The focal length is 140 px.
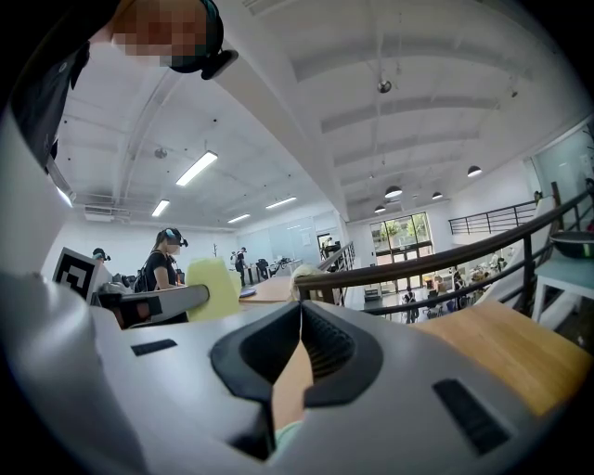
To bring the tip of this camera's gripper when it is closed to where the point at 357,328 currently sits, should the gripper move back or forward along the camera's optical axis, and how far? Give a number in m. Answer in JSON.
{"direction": "back", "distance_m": 0.039}

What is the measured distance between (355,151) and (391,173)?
1.79 metres

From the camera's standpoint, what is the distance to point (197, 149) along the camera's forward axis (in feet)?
7.66

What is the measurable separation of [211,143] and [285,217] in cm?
366.4

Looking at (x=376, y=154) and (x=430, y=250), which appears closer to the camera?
(x=376, y=154)

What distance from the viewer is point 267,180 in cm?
432.2

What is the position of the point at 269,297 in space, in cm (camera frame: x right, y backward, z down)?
(-32.3, -127.3, 61.2)

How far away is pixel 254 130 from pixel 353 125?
208.9cm

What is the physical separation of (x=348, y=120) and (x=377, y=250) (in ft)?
15.90

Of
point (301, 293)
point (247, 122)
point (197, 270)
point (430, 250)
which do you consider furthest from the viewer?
point (430, 250)

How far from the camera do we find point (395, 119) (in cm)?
222.5

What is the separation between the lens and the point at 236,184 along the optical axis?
160.75 inches

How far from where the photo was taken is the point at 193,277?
0.507 feet

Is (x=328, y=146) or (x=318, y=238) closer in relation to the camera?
(x=328, y=146)

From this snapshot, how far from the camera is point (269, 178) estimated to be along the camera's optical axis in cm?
425.2

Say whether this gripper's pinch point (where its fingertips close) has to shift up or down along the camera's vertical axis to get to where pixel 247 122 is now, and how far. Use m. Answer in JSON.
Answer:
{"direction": "up", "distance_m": 2.174}

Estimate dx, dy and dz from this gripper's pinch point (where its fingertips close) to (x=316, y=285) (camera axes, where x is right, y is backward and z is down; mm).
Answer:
(78, -621, 221)

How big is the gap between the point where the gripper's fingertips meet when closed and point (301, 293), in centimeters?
73.2

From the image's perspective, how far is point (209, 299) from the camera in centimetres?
15.4

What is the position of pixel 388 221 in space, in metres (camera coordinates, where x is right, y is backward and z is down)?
(3.610, -5.355, -0.563)

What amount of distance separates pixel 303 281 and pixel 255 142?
3.18 m

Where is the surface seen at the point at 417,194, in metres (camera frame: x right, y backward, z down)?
(4.799, -4.791, -1.692)

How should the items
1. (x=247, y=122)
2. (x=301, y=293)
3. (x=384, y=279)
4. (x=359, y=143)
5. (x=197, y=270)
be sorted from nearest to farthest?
(x=197, y=270)
(x=384, y=279)
(x=301, y=293)
(x=247, y=122)
(x=359, y=143)

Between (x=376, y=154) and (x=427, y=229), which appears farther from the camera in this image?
(x=427, y=229)

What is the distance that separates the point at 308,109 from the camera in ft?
6.91

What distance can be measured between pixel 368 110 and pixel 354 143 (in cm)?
91.5

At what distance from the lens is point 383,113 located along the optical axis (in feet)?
6.96
